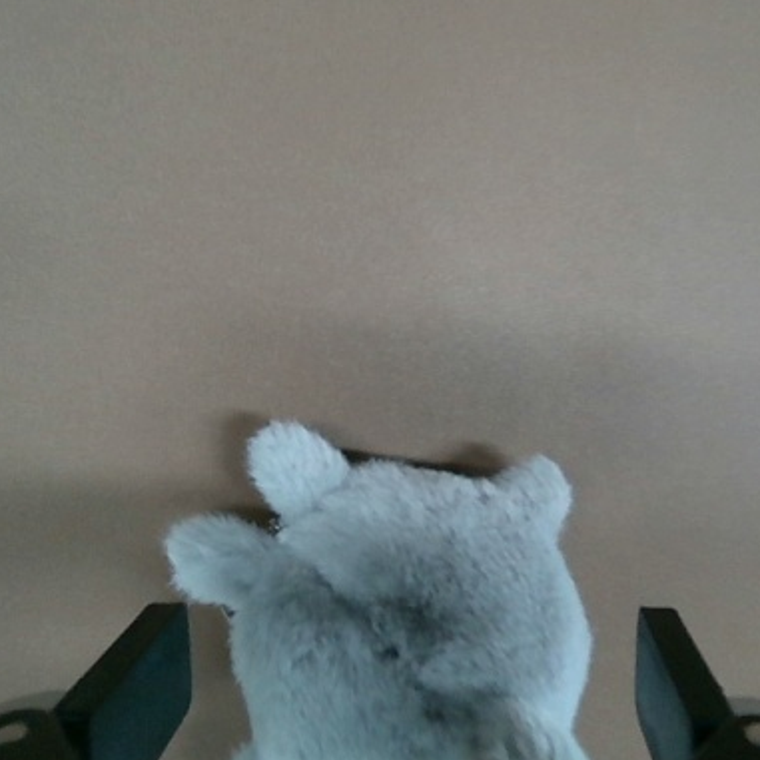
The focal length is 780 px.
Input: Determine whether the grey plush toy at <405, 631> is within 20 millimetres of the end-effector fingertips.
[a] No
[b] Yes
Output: [b] Yes
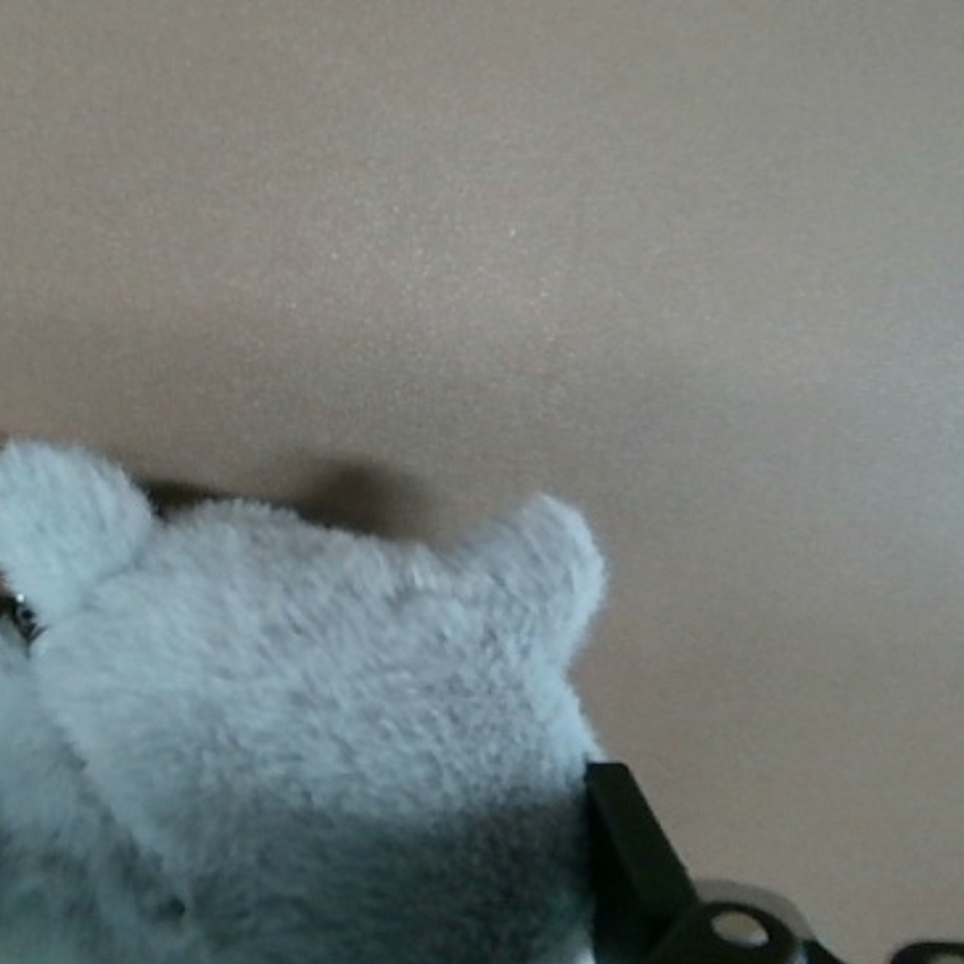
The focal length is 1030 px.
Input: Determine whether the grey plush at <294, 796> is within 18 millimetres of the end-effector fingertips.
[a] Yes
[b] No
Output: [b] No
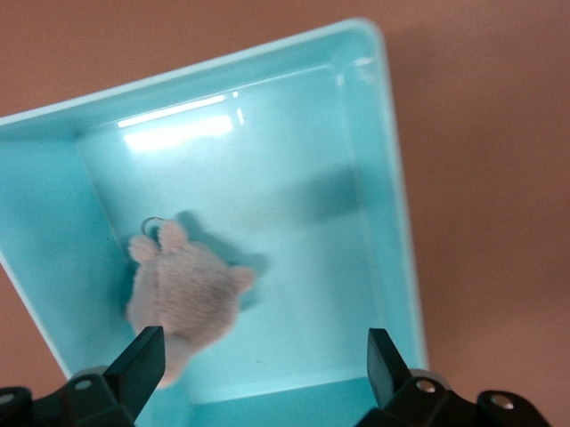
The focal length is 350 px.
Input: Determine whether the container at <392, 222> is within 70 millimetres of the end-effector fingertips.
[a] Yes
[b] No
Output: [b] No
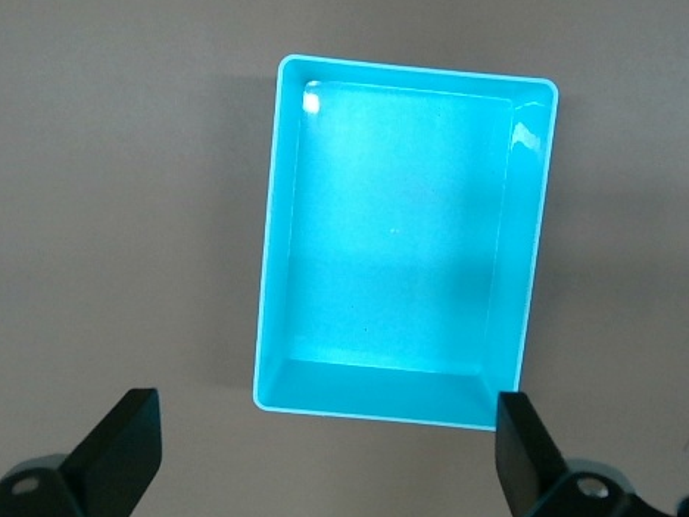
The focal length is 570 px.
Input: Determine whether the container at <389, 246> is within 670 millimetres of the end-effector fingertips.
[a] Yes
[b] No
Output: [a] Yes
